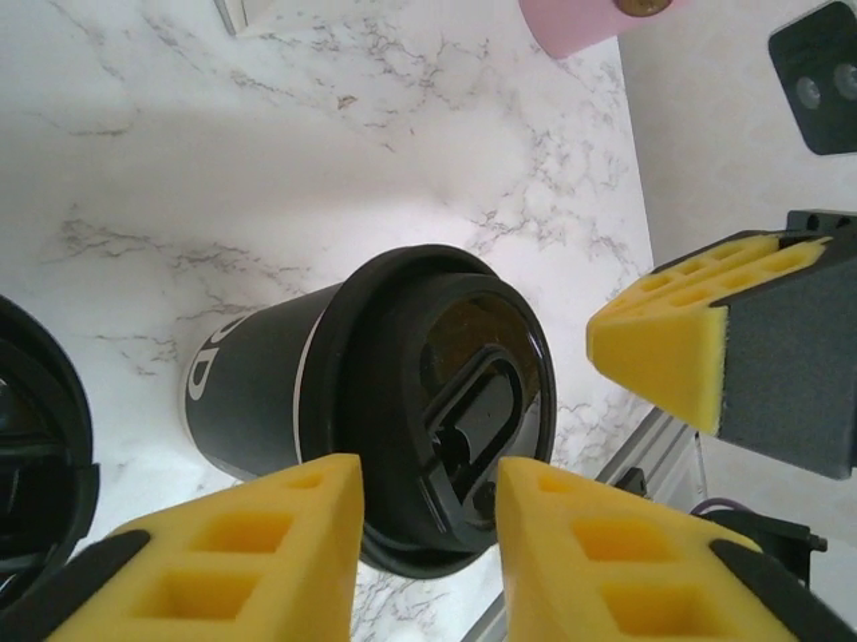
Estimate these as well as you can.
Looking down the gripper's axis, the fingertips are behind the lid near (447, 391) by 2.9 cm.
